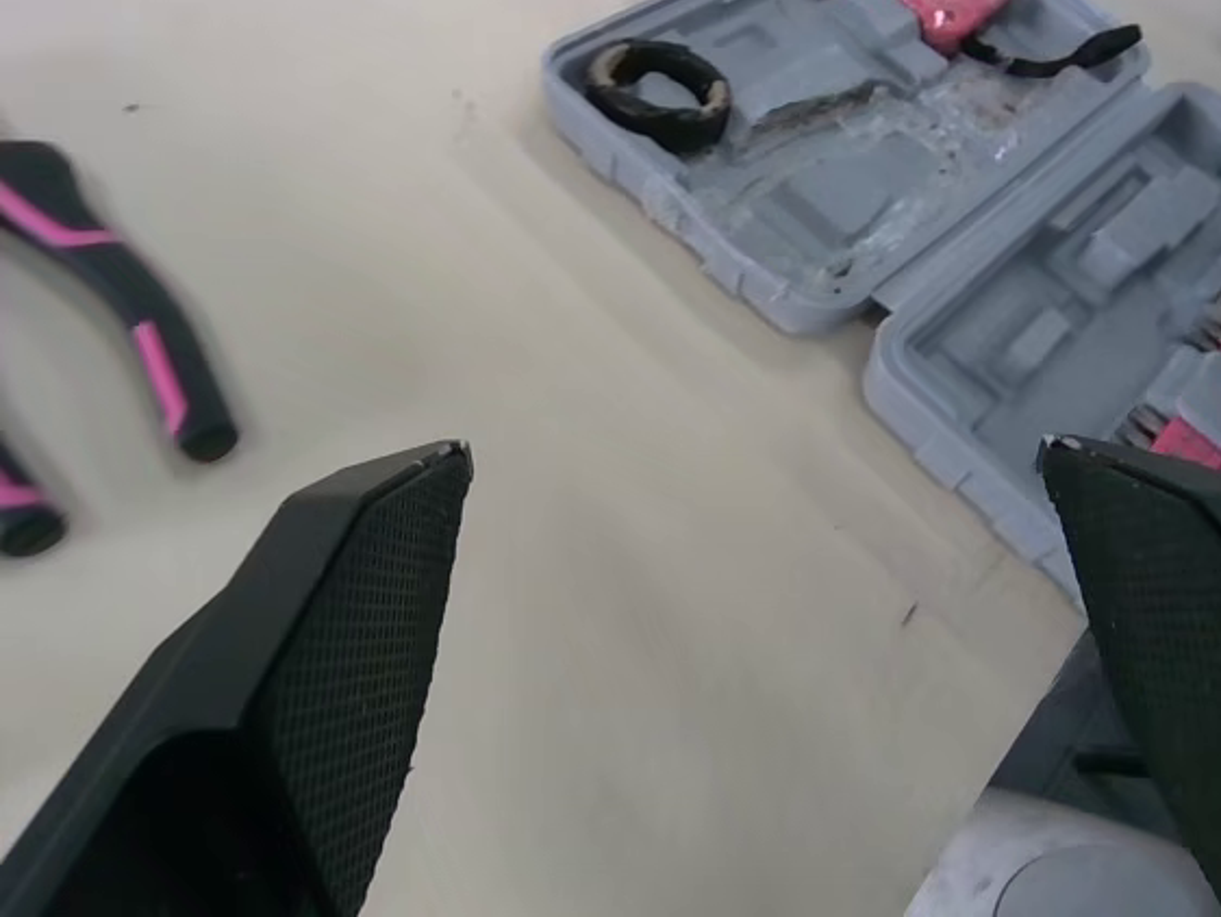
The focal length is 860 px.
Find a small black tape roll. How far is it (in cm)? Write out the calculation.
Location: (683, 133)
Opposite edges: (596, 57), (727, 125)
Size in the image = √((727 − 596)² + (125 − 57)²) = 148 px
True size ≈ 4.3 cm
Depth = focal length × true size ÷ size in the image = 860 × 4.3 ÷ 148 = 25.0 cm
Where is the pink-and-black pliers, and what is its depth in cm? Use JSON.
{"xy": [46, 211], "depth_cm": 19.9}
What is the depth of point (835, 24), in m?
0.297
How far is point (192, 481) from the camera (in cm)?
18.6
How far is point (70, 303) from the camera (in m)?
0.201
